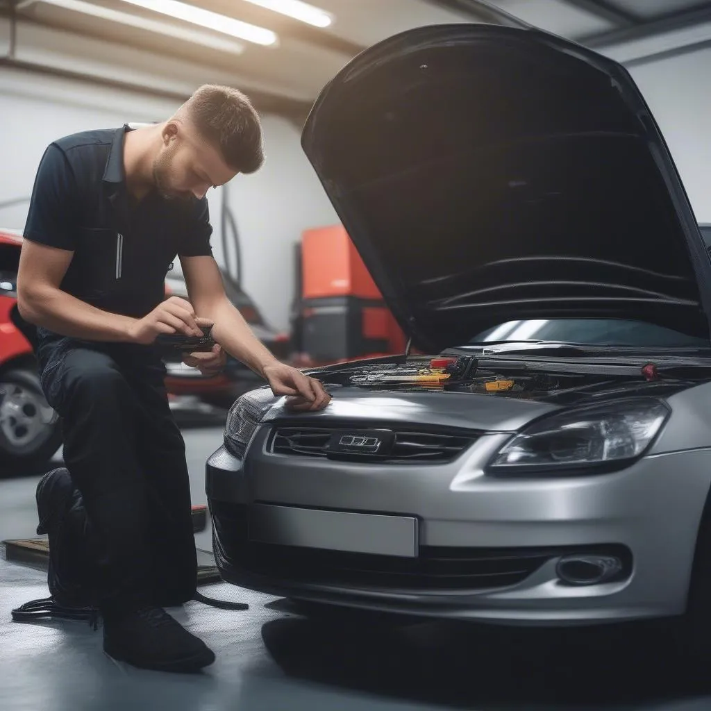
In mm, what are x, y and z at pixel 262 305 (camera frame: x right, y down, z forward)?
(-1227, -657, 13742)

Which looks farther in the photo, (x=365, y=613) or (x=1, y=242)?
(x=1, y=242)

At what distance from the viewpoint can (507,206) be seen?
9.82 feet

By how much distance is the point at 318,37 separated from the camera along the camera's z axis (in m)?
11.3

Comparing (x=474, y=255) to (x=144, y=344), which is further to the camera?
(x=474, y=255)

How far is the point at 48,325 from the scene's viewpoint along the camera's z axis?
247 cm

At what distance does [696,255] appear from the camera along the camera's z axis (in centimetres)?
250

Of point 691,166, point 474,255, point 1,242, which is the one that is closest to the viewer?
point 474,255

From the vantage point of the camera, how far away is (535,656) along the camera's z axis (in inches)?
97.4

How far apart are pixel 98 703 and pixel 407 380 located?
3.51 feet

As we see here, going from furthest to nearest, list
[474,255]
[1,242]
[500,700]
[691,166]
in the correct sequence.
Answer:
[691,166]
[1,242]
[474,255]
[500,700]

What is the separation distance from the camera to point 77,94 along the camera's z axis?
11.6 meters

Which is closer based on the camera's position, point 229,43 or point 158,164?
point 158,164

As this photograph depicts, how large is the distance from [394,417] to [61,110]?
10147 mm

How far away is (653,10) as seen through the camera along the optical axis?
35.1 ft

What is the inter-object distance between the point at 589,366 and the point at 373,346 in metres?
10.2

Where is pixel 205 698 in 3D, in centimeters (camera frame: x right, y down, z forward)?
(-31, 72, 217)

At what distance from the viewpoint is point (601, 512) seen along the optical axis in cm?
203

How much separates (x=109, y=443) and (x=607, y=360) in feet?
4.22

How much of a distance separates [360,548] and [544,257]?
1235 millimetres

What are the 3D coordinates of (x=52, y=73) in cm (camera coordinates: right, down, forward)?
(-329, -307, 1128)

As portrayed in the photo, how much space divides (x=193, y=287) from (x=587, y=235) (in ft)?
3.66

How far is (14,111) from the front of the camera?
10977 millimetres
